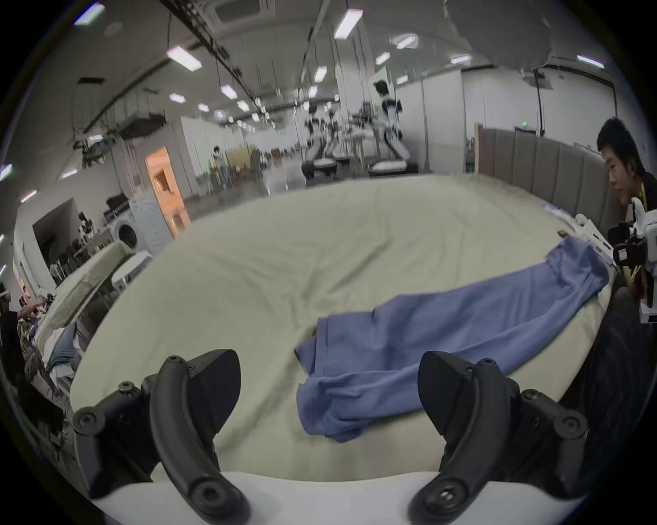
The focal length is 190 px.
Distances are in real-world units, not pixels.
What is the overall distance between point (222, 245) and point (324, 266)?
38.9 centimetres

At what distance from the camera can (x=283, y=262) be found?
1.347 ft

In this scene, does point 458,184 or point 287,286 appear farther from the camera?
point 458,184

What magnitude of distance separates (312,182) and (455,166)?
2684 mm

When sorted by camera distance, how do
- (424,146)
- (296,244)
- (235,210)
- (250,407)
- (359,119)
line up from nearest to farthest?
(250,407)
(296,244)
(235,210)
(359,119)
(424,146)

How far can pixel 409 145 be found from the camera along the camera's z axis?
3.393 m

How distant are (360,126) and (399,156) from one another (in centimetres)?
74.2

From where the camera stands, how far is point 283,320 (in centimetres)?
27.4

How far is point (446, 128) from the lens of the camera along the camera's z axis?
7.303 feet

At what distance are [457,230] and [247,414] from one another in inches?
21.57

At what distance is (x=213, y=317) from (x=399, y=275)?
13.15 inches

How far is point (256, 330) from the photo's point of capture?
0.871ft

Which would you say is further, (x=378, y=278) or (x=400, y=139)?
(x=400, y=139)

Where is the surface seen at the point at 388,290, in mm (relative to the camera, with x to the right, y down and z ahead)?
(94, 43, 296)

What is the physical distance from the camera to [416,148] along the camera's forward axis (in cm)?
322.3

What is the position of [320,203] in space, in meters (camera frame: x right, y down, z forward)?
(-0.033, -0.233, 0.734)

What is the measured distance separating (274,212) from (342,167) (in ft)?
14.905

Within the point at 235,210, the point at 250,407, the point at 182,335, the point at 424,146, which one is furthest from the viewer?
the point at 424,146

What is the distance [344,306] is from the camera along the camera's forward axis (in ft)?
0.929

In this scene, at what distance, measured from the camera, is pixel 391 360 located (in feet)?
0.632

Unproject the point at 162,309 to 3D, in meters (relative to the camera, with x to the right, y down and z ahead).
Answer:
(-0.383, 0.106, 0.332)

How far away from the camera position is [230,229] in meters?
0.682

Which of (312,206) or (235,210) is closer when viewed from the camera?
(312,206)
